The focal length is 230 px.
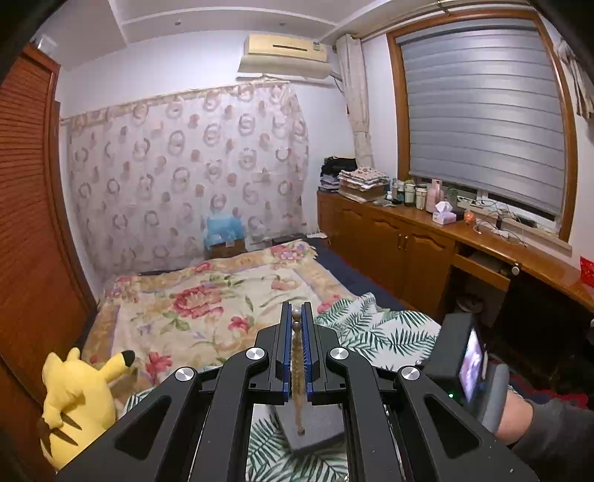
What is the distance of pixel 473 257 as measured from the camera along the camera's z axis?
1.006 metres

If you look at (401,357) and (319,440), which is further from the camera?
(401,357)

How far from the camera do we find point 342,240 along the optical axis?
83.37 inches

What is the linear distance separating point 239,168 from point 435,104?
1768 millimetres

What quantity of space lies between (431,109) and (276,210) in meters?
1.685

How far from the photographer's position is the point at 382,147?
1.861 m

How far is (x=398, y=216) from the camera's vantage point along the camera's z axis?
1435mm

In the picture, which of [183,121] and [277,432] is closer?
[277,432]

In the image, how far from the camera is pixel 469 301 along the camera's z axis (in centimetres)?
125.4

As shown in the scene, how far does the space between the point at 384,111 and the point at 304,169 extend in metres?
0.975

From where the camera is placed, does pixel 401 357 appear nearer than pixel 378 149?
Yes

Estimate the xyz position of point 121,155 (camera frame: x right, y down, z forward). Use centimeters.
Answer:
(-147.0, -81.5, 136.7)

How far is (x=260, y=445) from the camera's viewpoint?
0.241 metres

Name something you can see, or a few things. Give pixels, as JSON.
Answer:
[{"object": "pearl necklace", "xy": [297, 371]}, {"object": "black open box", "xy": [316, 434]}]

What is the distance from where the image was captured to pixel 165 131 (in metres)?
1.486

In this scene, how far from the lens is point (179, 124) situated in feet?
4.983

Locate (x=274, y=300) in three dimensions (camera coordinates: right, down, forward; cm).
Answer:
(-10.5, 22.4, 104.3)

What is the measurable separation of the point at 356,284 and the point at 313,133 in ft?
5.374
